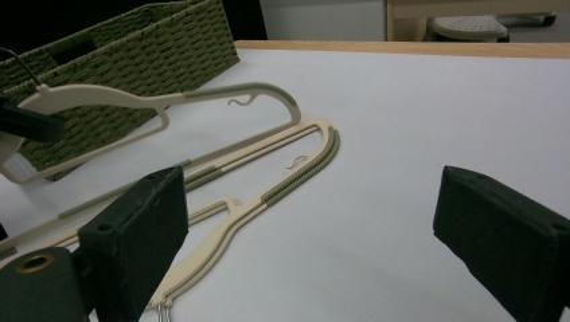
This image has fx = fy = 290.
- Where along the depth axis is the surface at (533, 303), counting from the camera?
- The surface at (533, 303) is at a depth of 6.4 cm.
- between the surface at (200, 279) and the surface at (129, 15) which is further from camera
- Of the surface at (200, 279) and the surface at (129, 15), the one farther from the camera is the surface at (129, 15).
- Compute the depth of the surface at (389, 18) in camera coordinates.
- Looking through the camera, the surface at (389, 18) is about 137.0 cm away.
- Where along the depth axis is the surface at (553, 207), counting from the camera?
- The surface at (553, 207) is at a depth of 19.9 cm.
